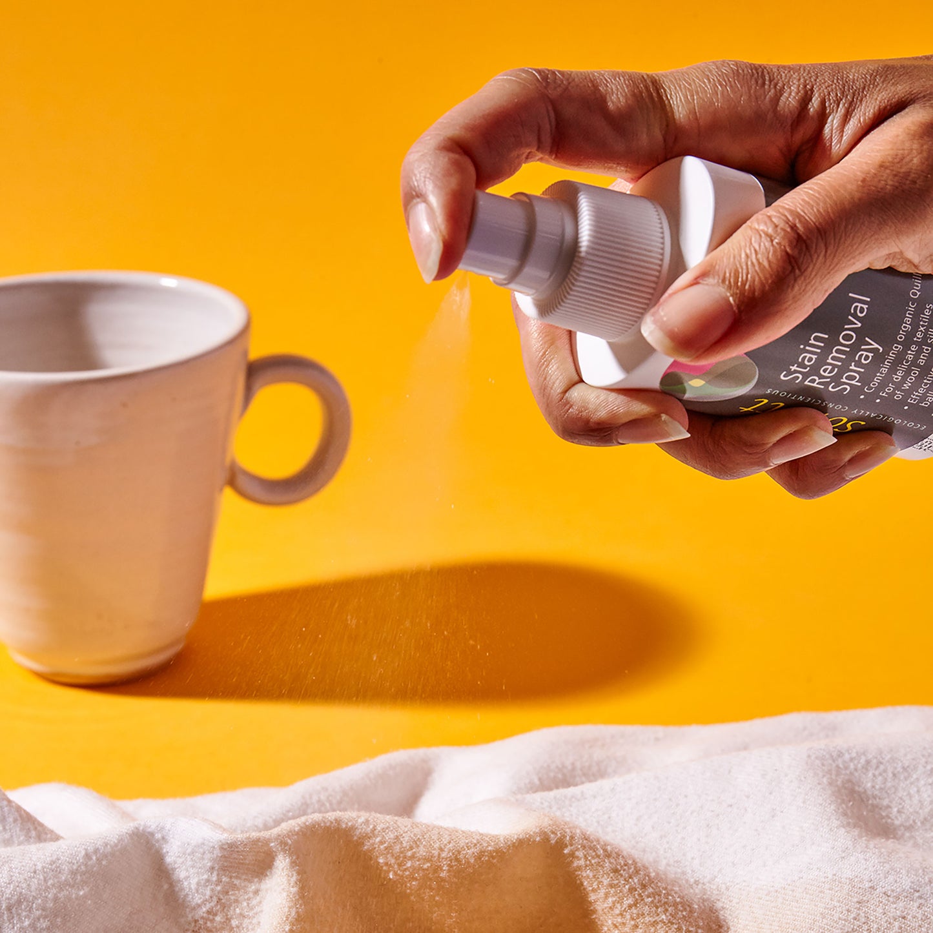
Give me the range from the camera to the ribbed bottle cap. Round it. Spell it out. Thirty centimetres.
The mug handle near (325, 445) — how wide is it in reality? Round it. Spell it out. Three centimetres.
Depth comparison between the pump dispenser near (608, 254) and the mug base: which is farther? The mug base.
